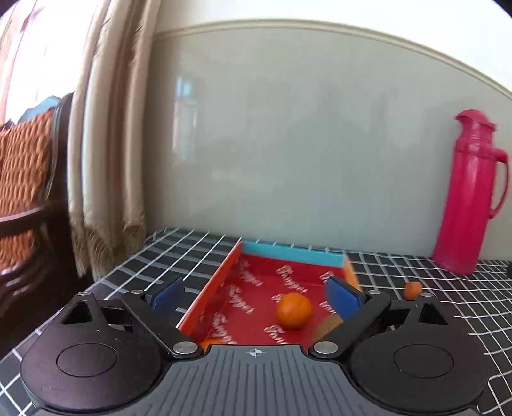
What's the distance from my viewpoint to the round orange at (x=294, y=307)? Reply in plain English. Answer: About 25.6 cm from the camera.
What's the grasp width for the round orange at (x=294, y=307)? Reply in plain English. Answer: Roughly 4.1 cm.
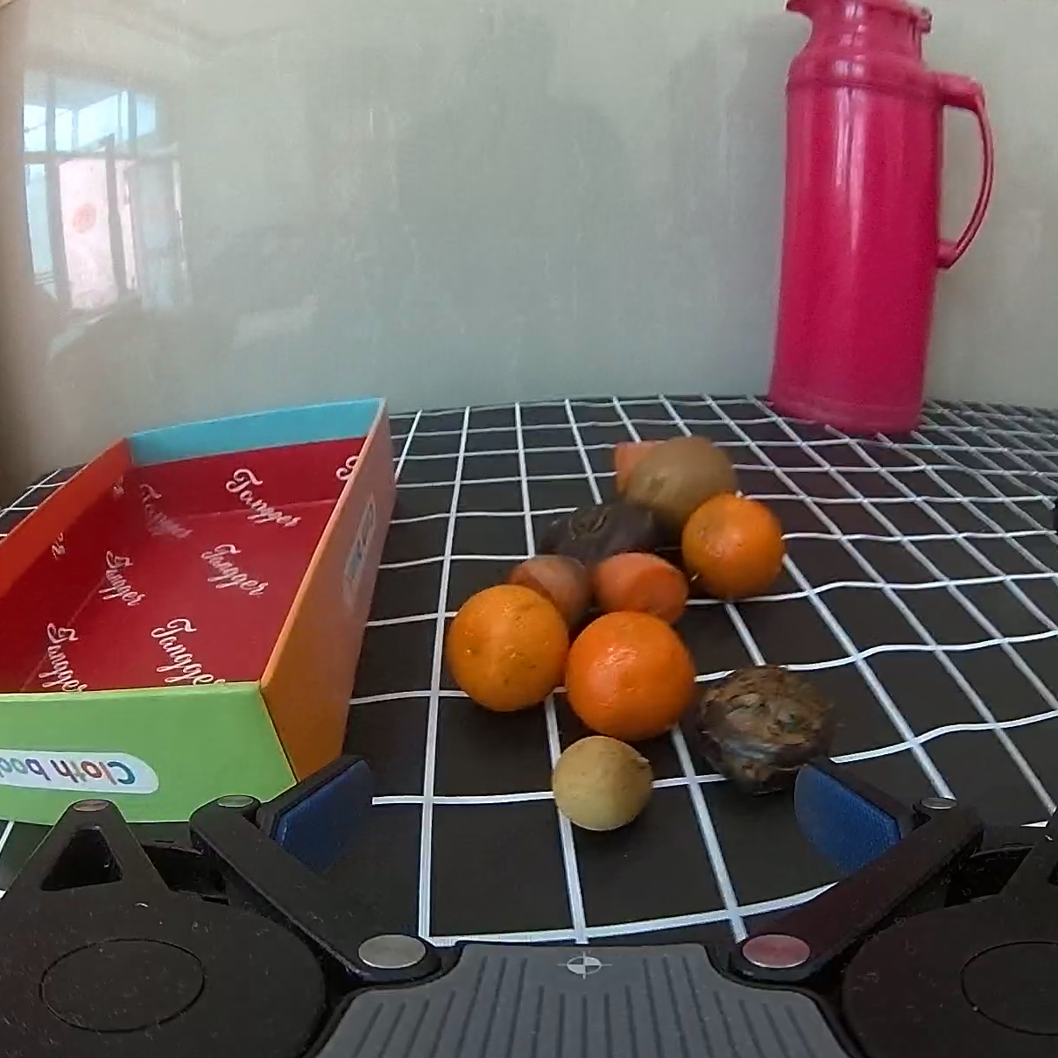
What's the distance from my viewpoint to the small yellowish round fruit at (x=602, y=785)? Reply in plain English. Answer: About 16.3 cm from the camera.
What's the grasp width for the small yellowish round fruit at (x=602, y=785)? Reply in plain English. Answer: Roughly 2.5 cm.
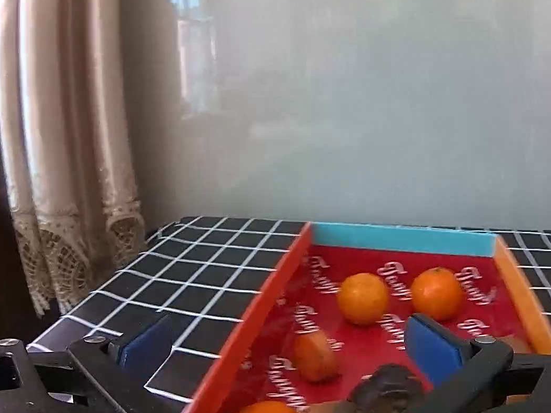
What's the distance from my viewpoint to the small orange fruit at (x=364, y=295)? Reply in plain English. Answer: About 27.9 cm from the camera.
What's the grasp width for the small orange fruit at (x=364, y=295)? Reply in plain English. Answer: Roughly 3.8 cm.
